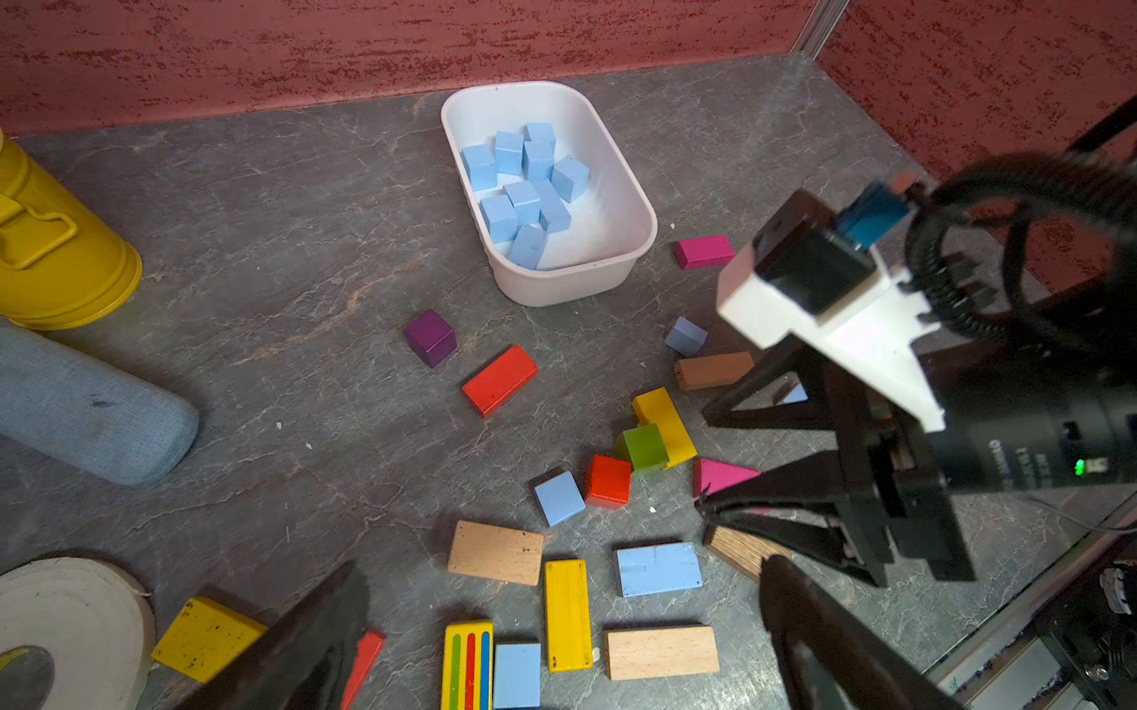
Operator: Trimming the picture strip by strip from its top, does the blue cube @ (475, 154) survive longer than the small blue block @ (661, 568)?
Robot: no
Operator: If this photo were rotated 90 degrees counterclockwise, would the small blue block @ (661, 568) be above or below the blue cube @ (475, 154)?
Robot: above
Operator: A scan reads the image's pixels row by row starting from the top. Which does it reach first, the blue cube @ (475, 154) or the small blue block @ (661, 568)?
Robot: the blue cube
Operator: To guide a person at the camera from the blue cube @ (475, 154) to the small blue block @ (661, 568), do I say go left or right?
Robot: right
